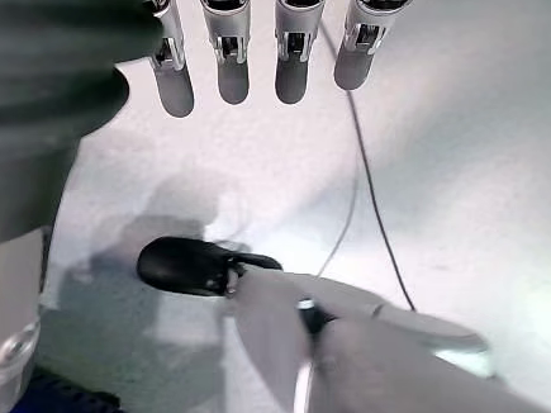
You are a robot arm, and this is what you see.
[INFO] distance the surface at (485, 152) to the surface at (186, 226): 45.9 cm.
[INFO] distance the surface at (288, 295) to the surface at (172, 254): 29.9 cm.
[INFO] distance the surface at (350, 134) to the surface at (153, 298): 36.0 cm.
[INFO] the surface at (172, 254) camera distance: 50.9 cm.
